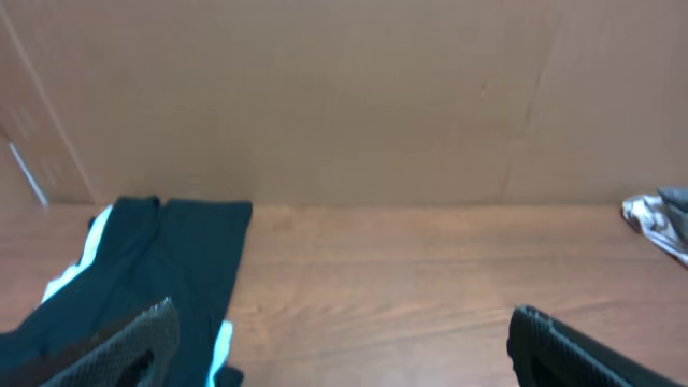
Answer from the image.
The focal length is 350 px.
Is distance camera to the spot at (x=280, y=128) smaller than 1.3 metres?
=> Yes
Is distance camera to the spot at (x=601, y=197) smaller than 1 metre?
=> Yes
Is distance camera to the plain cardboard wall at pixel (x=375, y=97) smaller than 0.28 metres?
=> No
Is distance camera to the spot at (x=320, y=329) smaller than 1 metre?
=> Yes
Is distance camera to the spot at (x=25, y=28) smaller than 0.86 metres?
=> Yes
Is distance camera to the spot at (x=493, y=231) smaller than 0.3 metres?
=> No
